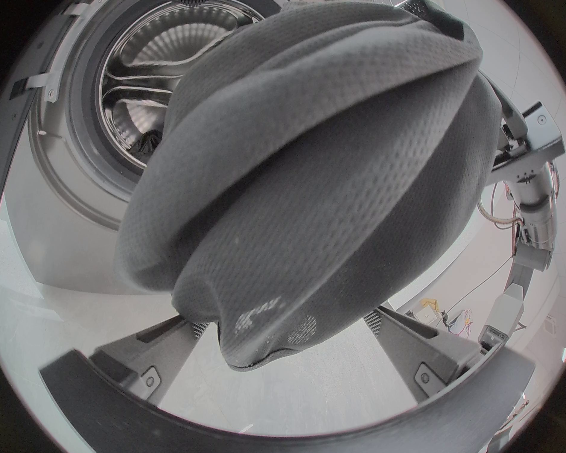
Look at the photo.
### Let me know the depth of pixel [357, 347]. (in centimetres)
around 67.5 centimetres

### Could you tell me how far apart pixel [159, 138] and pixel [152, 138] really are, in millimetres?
around 17 millimetres

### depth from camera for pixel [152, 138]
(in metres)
around 0.255 metres

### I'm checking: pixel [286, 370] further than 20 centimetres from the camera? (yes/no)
yes

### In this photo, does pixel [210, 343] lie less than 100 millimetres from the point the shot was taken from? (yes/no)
no

